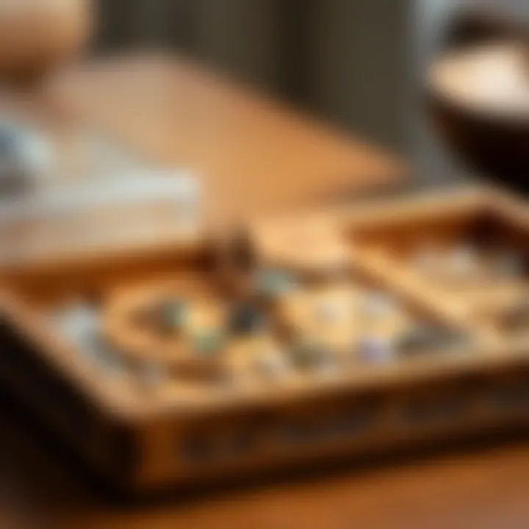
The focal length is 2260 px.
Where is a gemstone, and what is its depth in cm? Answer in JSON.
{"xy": [426, 339], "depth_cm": 108.1}
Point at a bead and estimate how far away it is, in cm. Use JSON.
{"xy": [274, 282], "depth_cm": 115.8}
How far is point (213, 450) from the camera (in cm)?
99.5
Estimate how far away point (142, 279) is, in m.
1.16
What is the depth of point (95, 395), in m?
1.00
